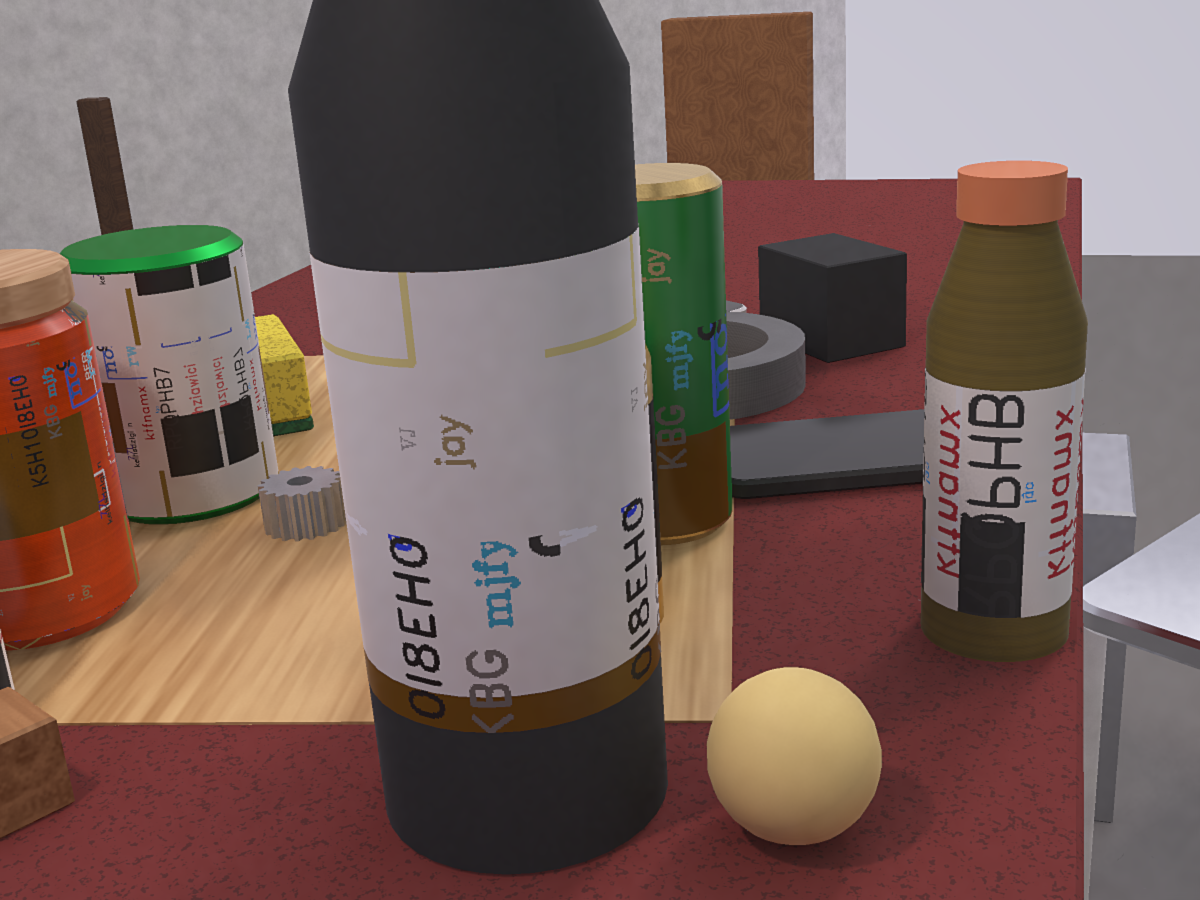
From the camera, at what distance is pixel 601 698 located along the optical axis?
32.9 cm

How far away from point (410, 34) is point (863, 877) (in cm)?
21.7

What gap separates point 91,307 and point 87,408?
8.7cm

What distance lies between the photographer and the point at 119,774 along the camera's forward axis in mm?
392

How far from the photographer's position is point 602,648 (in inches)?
12.81

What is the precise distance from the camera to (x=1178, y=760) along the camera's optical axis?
1.913 meters

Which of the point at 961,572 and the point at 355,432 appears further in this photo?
the point at 961,572

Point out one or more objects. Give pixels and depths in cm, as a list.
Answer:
- can (177,368): 54.0 cm
- ball (794,756): 32.1 cm

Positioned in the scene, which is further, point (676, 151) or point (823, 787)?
point (676, 151)

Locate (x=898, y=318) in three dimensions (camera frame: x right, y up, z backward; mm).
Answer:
(157, 69, -729)

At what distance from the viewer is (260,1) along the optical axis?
4036 millimetres

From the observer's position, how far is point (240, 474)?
56.7cm

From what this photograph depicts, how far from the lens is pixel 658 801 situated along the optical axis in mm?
358

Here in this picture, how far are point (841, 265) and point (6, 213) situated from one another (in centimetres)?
348.5

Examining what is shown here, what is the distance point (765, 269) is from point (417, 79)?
498mm

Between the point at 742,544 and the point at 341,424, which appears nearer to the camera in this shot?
the point at 341,424

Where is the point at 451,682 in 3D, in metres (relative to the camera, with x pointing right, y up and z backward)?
(-0.034, -0.054, -0.321)

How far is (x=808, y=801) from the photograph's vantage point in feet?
1.054
